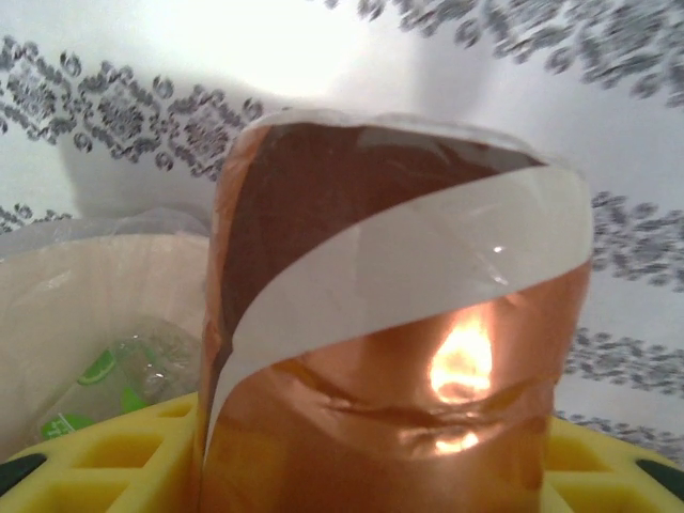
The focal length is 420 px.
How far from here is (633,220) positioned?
321 millimetres

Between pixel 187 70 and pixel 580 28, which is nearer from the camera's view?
pixel 580 28

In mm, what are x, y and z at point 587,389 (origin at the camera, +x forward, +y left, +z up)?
(460, -279, -143)

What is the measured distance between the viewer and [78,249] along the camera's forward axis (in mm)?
247

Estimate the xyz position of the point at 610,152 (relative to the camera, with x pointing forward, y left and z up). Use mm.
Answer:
(288, -191, 75)

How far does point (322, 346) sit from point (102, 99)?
30.2cm

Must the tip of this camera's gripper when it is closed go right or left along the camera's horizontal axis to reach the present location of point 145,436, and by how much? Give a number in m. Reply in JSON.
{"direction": "left", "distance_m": 0.034}

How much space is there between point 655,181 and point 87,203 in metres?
0.435

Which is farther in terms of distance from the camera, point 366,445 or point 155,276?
point 155,276

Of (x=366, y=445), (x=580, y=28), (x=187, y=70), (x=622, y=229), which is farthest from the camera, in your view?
(x=622, y=229)

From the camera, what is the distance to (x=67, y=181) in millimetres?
327

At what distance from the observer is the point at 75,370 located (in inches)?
11.35

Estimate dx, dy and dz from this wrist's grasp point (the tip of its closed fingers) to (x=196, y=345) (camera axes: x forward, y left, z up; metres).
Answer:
(0.225, 0.106, -0.031)

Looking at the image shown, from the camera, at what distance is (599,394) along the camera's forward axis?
46.6cm

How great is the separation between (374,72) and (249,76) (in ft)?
0.264

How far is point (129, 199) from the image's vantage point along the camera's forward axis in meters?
0.336

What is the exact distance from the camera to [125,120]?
29.4 cm

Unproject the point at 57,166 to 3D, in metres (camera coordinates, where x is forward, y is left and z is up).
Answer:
(0.319, 0.213, 0.072)

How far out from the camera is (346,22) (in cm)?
24.8

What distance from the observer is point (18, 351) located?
24.8 centimetres

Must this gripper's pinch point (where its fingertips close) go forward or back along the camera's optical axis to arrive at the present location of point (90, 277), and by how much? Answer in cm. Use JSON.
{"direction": "forward", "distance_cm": 16.6}

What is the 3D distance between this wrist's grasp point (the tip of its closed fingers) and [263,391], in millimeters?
39

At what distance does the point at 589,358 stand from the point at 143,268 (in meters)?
0.426

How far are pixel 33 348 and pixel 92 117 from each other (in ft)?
0.527

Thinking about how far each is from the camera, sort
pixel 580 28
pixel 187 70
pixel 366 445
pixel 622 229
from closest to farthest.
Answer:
pixel 366 445, pixel 580 28, pixel 187 70, pixel 622 229

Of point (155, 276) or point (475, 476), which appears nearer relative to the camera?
point (475, 476)

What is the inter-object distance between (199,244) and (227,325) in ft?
0.725
